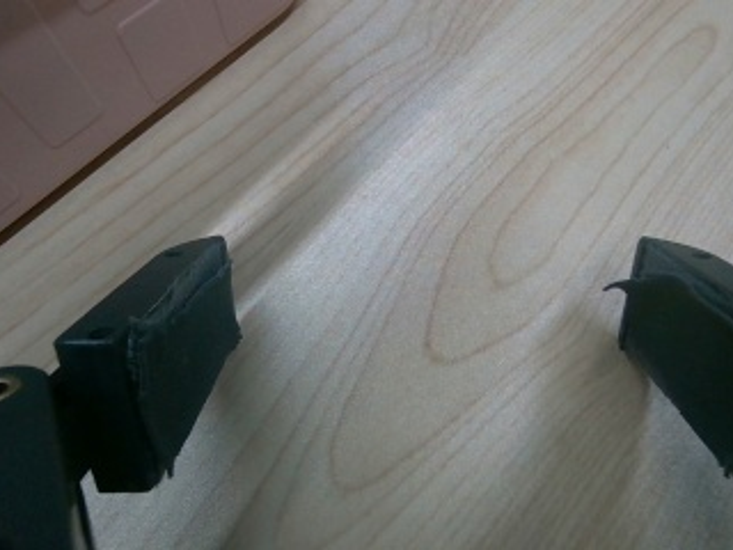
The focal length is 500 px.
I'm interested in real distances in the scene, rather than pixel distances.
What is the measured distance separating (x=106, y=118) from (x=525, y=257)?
9.9cm

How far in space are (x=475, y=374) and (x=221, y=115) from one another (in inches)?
3.51

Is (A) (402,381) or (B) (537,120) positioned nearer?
(A) (402,381)

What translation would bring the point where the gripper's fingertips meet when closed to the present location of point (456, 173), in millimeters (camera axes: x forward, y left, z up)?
(8, -6, 27)

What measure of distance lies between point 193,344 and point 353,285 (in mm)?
39

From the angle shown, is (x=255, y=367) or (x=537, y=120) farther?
(x=537, y=120)

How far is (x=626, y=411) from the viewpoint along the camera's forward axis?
0.311 feet

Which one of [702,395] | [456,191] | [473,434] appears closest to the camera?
[702,395]

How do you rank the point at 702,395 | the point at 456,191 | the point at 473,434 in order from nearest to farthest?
the point at 702,395, the point at 473,434, the point at 456,191

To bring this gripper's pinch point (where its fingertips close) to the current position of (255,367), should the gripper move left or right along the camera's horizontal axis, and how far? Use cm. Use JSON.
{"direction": "left", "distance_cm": 3.8}

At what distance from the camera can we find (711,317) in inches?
2.67

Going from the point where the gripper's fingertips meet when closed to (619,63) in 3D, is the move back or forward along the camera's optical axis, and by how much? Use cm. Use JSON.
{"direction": "forward", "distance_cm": 2.1}

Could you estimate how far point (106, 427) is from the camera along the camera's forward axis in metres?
0.066

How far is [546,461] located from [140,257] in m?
0.095

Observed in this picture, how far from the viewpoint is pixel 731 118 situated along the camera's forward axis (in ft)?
0.405

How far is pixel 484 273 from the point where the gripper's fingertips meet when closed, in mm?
11

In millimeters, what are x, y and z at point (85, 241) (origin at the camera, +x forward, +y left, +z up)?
(115, 63, 7)

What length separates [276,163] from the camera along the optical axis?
122 millimetres

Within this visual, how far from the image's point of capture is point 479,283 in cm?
10.7

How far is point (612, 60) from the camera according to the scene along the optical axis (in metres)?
0.132

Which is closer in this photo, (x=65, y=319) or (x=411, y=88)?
(x=65, y=319)

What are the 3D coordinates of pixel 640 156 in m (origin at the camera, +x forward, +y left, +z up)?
(0.119, -0.068, 0.029)

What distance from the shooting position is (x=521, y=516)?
0.289 feet

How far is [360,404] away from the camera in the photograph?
0.098 m

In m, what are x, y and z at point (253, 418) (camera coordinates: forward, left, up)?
(0.097, 0.022, -0.028)

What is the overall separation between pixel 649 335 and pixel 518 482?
0.116ft
